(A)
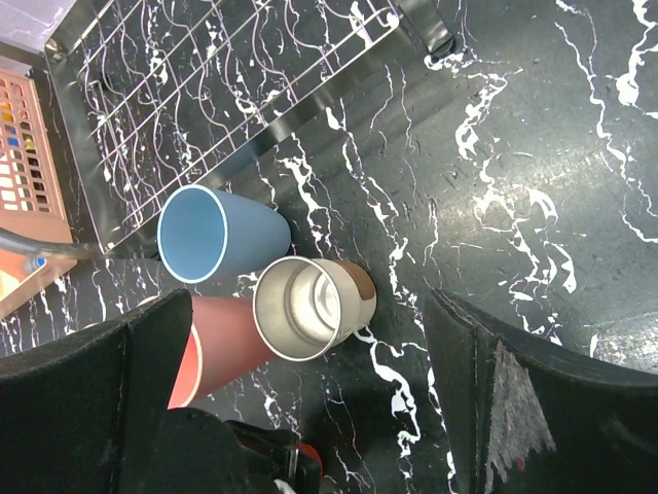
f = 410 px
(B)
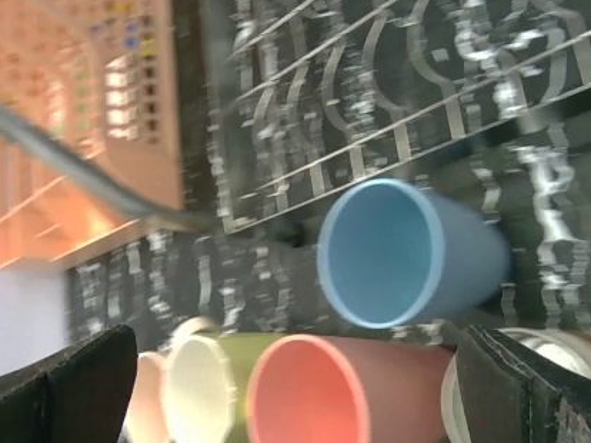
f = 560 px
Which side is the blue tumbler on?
Right.
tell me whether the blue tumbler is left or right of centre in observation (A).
Left.
